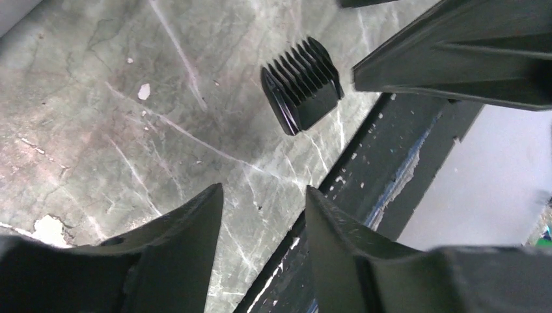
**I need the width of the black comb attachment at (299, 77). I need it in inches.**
Approximately 1.9 inches.

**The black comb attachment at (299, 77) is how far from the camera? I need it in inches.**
Approximately 6.9 inches.

